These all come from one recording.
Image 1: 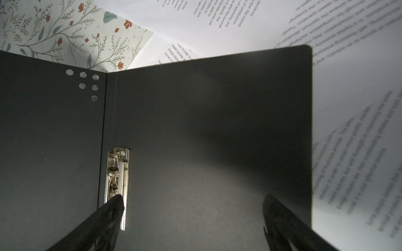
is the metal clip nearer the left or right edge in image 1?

left

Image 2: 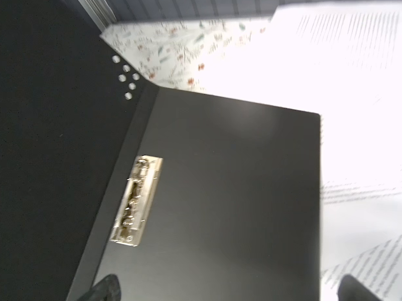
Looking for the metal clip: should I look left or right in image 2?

left

